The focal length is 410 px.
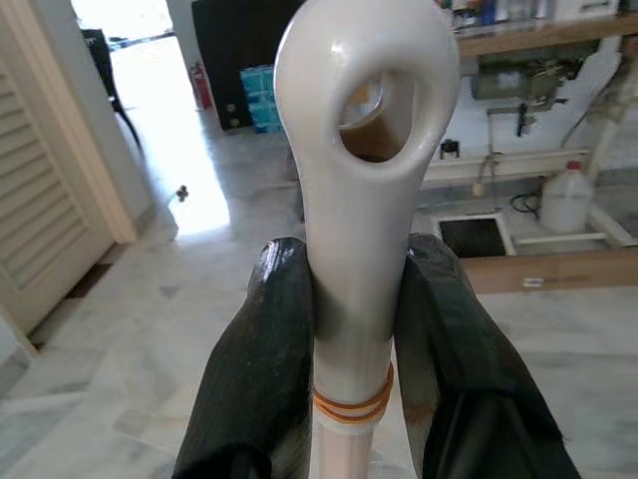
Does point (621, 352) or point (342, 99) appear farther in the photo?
point (621, 352)

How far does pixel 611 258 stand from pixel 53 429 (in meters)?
1.428

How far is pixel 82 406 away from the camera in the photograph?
978 mm

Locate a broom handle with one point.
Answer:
[361,150]

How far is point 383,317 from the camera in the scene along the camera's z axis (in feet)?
0.293

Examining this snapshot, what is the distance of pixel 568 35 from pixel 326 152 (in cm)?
107.8

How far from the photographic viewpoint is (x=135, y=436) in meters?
0.897

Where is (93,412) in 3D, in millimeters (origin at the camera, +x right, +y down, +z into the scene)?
(-544, 412, 960)

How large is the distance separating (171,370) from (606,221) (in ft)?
4.309

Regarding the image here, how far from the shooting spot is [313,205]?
0.241 ft

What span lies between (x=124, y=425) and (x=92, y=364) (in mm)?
252

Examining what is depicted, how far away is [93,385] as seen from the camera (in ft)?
3.368

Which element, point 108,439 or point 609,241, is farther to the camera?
point 609,241

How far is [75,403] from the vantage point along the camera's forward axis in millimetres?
989

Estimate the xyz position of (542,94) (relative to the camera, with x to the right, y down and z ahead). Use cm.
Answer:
(63.6, -41.7, 116.9)

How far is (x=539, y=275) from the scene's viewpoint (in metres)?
1.088

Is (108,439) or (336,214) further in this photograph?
(108,439)

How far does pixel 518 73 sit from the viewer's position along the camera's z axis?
112.7 cm
